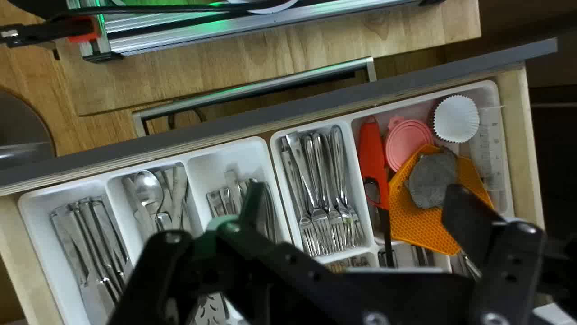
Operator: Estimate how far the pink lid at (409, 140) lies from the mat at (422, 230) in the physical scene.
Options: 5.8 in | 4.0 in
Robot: 5.8 in
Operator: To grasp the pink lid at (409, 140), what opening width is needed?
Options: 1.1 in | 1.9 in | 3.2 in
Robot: 3.2 in
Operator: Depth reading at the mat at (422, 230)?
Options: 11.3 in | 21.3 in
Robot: 21.3 in
